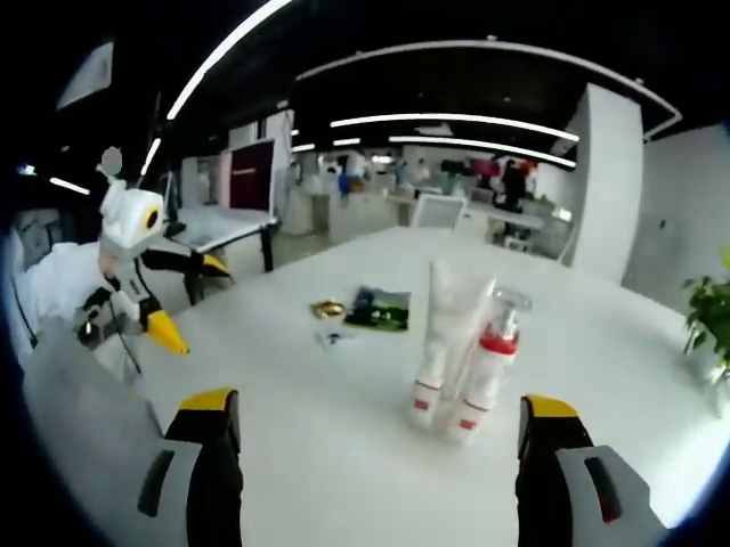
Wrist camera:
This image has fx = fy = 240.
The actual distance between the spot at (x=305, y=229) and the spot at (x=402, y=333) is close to 345.7 cm.
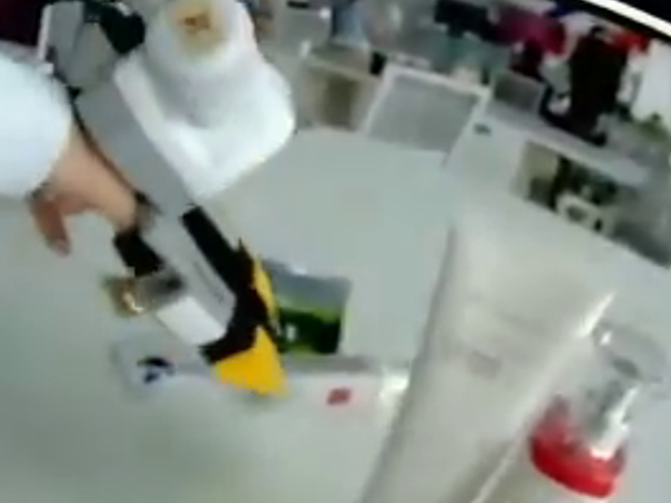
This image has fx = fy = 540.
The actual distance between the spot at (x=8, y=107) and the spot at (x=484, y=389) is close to 20.2 cm.
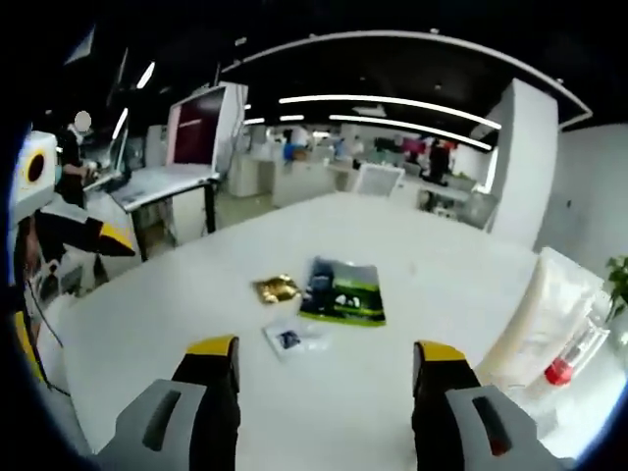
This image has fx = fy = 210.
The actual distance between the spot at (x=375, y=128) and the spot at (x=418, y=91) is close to 118.0 cm.
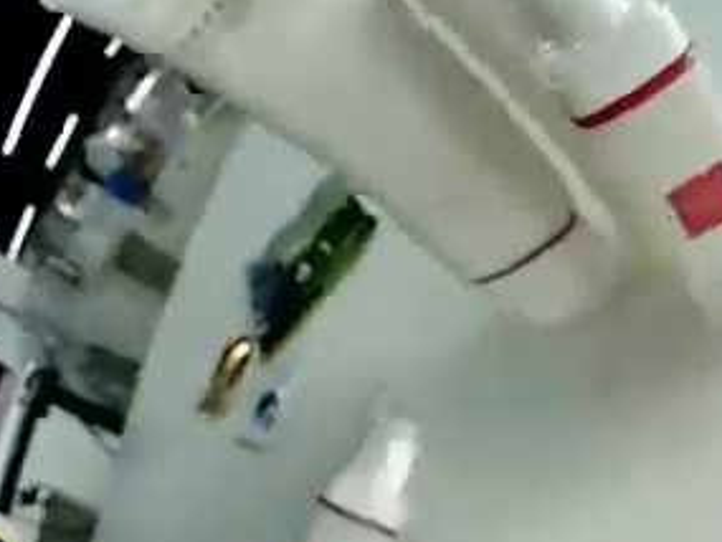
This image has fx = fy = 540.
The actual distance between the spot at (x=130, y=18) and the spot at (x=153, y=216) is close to 286.0 cm.
